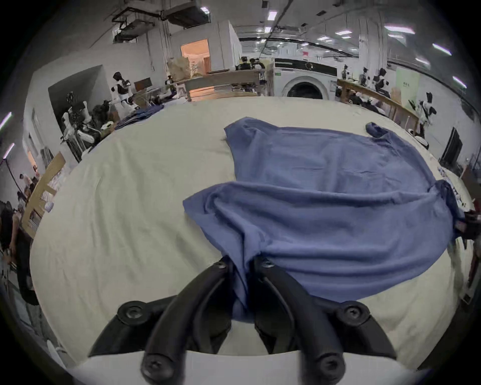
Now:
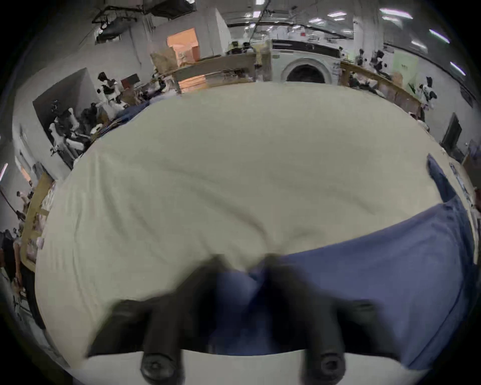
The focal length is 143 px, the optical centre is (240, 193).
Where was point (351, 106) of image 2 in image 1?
[337, 116]
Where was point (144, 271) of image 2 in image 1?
[155, 205]
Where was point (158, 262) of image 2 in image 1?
[167, 198]
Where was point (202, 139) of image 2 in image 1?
[209, 132]
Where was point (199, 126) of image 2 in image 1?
[207, 124]
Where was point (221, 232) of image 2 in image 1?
[215, 180]
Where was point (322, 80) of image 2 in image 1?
[320, 97]
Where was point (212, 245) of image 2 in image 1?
[208, 186]
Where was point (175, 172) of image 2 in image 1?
[187, 150]
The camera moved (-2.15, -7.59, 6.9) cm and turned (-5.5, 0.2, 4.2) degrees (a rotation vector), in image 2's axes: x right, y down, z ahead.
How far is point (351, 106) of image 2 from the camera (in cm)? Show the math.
Same point in image 1: (337, 116)
Lens distortion: too large to triangulate
Estimated depth ≈ 32.8 cm
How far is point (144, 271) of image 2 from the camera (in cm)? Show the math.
Same point in image 1: (155, 205)
Lens distortion: too large to triangulate
Estimated depth ≈ 11.7 cm
